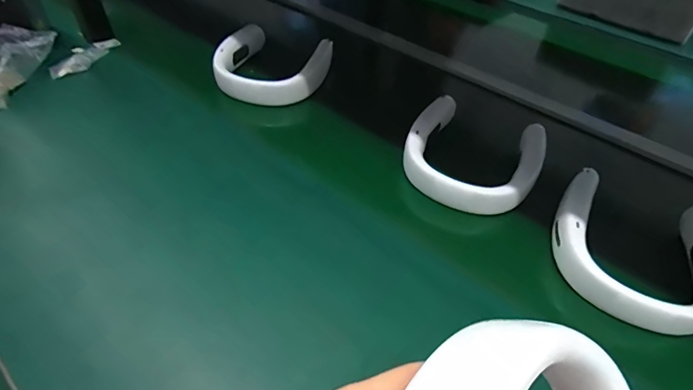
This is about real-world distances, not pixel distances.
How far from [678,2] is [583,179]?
2.535ft

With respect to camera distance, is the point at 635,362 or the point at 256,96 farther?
the point at 256,96

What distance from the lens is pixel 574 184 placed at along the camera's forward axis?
0.522 meters

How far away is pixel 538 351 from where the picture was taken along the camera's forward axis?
167mm

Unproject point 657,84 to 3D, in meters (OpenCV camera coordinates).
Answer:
(0.818, -0.288, 1.074)

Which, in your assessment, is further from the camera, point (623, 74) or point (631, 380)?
point (623, 74)

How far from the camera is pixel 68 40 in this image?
2.367 feet

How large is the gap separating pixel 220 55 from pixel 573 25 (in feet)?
3.138

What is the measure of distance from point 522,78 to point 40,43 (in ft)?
4.224

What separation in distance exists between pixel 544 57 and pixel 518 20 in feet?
0.446

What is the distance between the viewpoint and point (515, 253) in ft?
1.707

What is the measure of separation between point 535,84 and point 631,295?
1066 mm

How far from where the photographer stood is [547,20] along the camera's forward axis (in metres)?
1.159

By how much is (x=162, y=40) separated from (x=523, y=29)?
1010 millimetres

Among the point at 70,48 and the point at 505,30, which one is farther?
the point at 505,30

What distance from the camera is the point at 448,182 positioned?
20.81 inches

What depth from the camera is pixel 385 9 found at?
4.999ft

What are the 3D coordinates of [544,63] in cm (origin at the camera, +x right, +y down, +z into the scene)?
(60.3, -39.8, 124.9)

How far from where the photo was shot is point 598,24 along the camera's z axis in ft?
3.579

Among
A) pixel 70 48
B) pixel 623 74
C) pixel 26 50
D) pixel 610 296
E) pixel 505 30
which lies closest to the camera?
pixel 610 296

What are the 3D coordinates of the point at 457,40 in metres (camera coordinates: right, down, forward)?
(0.482, -0.661, 1.782)

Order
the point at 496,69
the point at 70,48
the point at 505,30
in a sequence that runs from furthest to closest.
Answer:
the point at 496,69, the point at 505,30, the point at 70,48

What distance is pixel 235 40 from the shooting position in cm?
76.1
